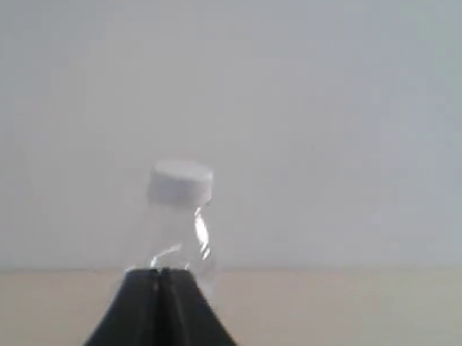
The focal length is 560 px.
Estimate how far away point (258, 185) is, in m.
0.714
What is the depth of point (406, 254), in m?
0.782
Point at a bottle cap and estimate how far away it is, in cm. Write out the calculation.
Position in the image: (179, 183)
Edges: (150, 180), (211, 186)
Size in the image = √((211 - 150)² + (186 - 180)²) = 61 px
Actual size ≈ 3.4 cm
Distance from the camera = focal length × actual size / size in the image = 560 × 3.4 / 61 = 31.2 cm
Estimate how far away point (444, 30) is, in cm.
66.8
